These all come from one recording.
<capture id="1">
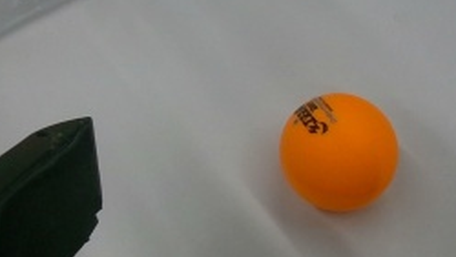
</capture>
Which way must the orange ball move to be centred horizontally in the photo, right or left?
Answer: Left.
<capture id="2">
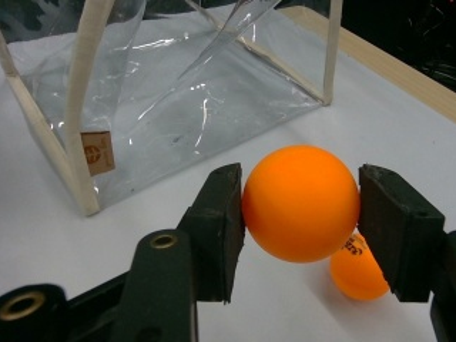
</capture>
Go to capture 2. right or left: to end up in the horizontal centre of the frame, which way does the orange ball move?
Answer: Left.
